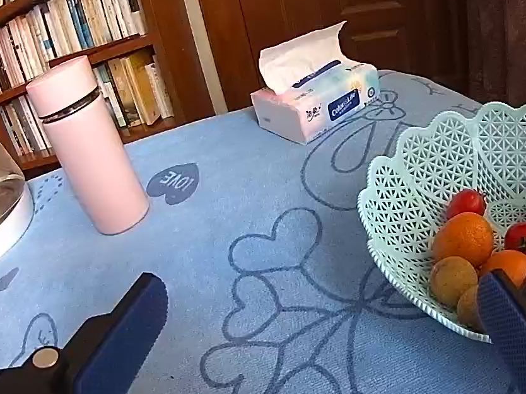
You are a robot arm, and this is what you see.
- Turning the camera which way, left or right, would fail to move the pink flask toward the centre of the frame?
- Right.
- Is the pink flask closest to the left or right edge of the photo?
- Left.
